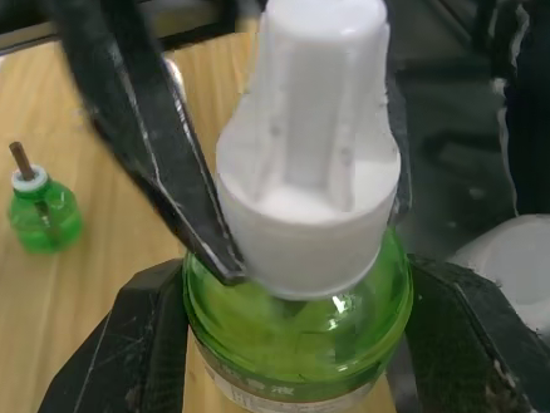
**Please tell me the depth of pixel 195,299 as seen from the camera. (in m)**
about 0.079 metres

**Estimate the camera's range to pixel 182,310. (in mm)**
about 80 millimetres

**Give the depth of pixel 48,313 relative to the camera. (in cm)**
about 28.5 centimetres

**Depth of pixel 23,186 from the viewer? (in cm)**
about 28.2 centimetres

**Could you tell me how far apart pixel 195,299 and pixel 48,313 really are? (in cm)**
about 24.4 centimetres

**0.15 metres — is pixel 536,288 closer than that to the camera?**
nope

